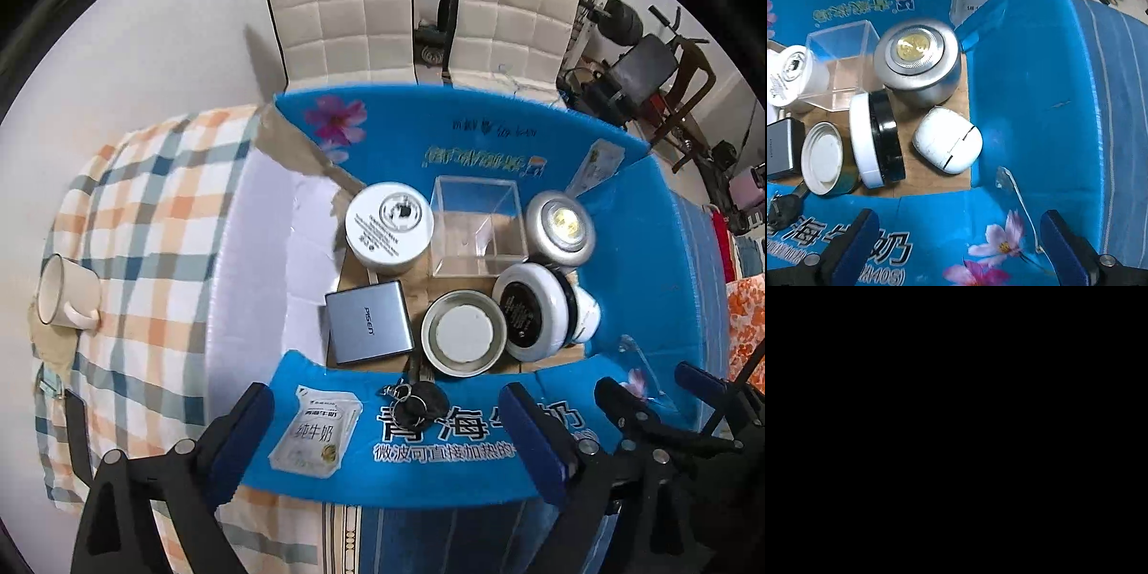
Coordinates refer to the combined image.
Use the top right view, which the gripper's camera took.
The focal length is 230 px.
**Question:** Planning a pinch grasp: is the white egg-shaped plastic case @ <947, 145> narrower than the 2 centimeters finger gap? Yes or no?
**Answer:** no

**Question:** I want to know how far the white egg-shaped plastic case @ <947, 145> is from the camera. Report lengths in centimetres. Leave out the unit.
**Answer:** 17.8

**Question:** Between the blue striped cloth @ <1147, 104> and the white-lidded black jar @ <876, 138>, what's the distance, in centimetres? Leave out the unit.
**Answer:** 30.6

